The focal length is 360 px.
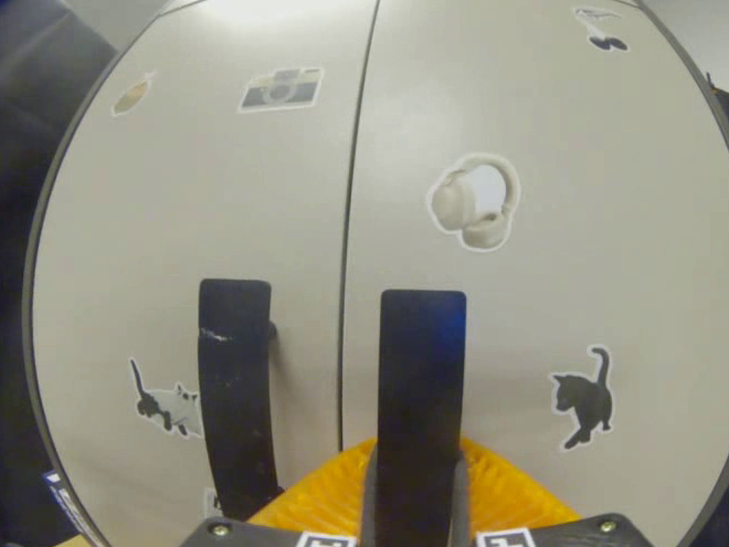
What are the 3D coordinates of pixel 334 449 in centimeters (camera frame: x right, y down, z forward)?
(-1.7, 9.3, 14.8)

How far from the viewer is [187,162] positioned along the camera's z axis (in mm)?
188

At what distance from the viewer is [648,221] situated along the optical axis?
140mm

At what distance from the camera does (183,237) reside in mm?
178

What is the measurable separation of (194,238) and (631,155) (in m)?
0.25

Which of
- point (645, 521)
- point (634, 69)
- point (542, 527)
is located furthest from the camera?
point (634, 69)

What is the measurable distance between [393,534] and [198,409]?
119mm

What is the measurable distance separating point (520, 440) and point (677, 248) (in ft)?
0.47

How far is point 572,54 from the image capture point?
16.4 cm

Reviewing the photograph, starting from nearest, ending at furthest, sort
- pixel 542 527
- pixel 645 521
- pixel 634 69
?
pixel 542 527
pixel 645 521
pixel 634 69

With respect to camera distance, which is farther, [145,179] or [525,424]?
[145,179]

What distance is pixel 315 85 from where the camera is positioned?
184 millimetres

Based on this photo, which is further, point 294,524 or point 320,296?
point 320,296

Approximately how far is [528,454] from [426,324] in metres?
0.10

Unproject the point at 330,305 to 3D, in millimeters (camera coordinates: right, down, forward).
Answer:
(-15, 16, 159)

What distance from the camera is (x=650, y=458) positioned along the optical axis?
0.389 feet

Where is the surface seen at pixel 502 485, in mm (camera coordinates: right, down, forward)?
(41, 77, 87)

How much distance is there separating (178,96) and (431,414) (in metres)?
0.28

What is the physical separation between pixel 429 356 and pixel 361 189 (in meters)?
0.10

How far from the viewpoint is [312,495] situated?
88 mm

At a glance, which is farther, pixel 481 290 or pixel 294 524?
pixel 481 290

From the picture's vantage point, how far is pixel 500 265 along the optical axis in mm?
150

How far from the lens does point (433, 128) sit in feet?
0.55
